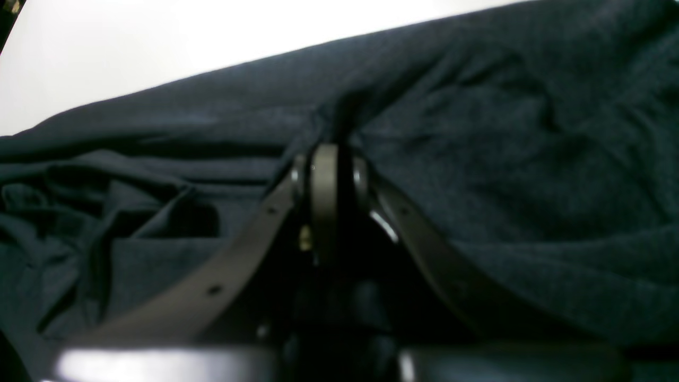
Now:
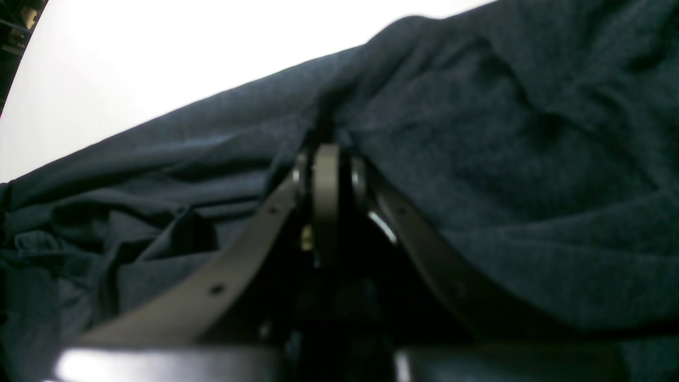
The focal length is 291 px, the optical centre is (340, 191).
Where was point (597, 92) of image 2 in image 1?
moved
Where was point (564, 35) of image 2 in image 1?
moved
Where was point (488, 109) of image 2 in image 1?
moved
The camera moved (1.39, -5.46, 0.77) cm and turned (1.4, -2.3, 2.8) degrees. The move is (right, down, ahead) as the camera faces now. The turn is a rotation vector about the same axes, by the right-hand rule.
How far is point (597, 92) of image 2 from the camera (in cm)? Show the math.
Same point in image 1: it moved, so can't triangulate
Depth by eye ≈ 11.1 cm
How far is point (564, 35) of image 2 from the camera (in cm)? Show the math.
Same point in image 1: it moved, so can't triangulate
Depth by eye ≈ 11.5 cm
